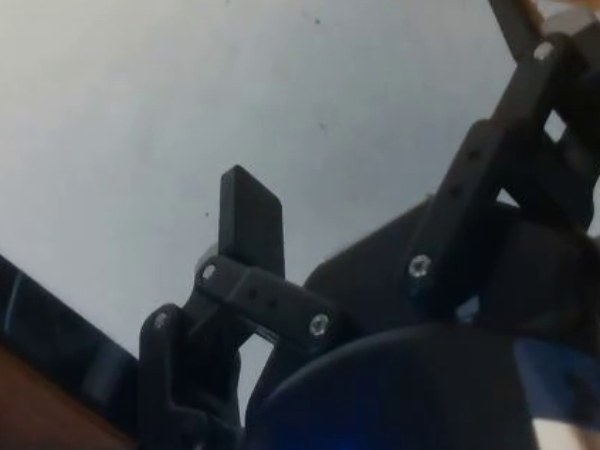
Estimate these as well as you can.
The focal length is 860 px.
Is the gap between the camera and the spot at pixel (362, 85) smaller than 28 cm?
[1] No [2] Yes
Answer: 1
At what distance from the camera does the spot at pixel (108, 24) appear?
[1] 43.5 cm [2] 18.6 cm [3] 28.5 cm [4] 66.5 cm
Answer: 1
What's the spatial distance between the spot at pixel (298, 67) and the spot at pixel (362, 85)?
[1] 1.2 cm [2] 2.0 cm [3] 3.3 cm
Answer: 3
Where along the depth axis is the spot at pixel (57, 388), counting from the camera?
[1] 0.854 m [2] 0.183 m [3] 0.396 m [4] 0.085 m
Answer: 1
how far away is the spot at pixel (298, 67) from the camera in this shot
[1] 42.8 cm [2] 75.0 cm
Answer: 1
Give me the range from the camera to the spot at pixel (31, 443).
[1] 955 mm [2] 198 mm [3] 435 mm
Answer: 1
